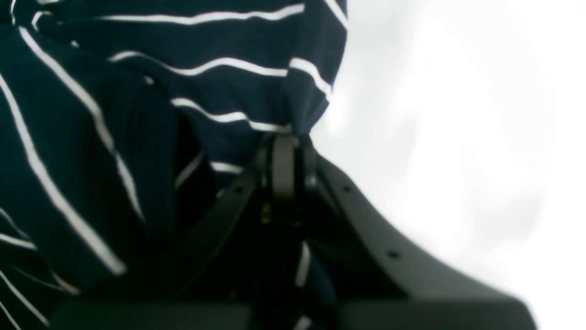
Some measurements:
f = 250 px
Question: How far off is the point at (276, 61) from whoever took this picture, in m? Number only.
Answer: 0.133

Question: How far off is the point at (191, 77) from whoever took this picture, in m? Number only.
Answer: 0.134

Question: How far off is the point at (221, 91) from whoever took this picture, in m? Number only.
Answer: 0.131

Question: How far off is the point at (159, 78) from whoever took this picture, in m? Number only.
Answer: 0.135

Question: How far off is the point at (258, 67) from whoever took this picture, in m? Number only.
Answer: 0.133

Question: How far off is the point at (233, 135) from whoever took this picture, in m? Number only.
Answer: 0.127

